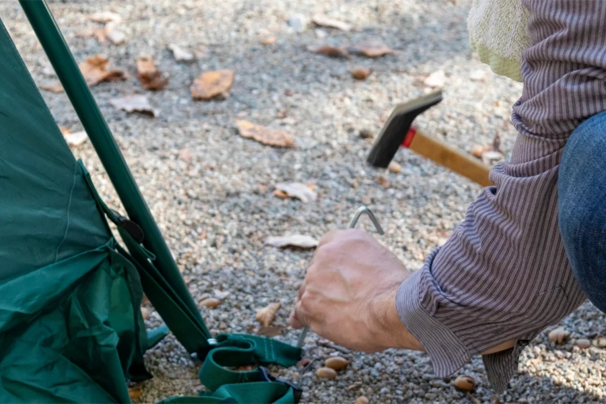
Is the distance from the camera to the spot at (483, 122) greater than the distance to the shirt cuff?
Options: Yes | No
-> Yes
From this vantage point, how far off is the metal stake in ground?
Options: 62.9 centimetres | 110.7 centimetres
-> 110.7 centimetres
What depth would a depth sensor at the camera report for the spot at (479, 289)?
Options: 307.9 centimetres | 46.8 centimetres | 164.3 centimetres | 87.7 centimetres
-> 87.7 centimetres
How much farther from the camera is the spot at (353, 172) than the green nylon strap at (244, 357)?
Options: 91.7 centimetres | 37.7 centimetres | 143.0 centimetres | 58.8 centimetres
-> 37.7 centimetres
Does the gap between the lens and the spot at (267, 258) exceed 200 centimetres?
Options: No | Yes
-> No
